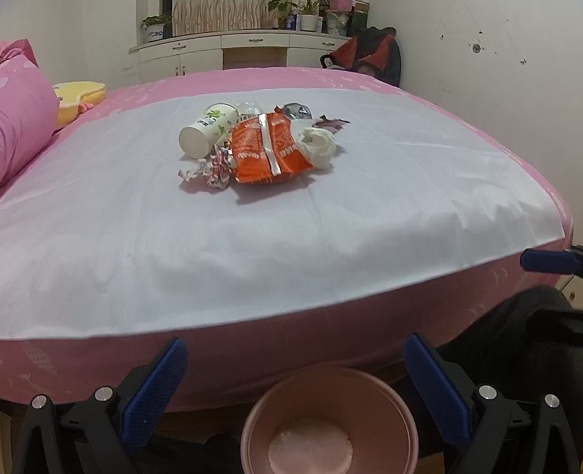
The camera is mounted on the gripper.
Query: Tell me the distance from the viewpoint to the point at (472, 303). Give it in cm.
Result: I'd say 38.3 centimeters.
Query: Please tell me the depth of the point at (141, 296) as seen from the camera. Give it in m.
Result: Looks like 0.218 meters.
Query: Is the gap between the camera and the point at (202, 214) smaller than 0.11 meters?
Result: No
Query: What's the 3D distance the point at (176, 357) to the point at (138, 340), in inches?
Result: Looks like 6.0 inches.
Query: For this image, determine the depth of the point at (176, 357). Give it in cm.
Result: 9.8 centimeters or so.
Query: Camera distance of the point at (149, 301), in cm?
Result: 21.7 centimeters.
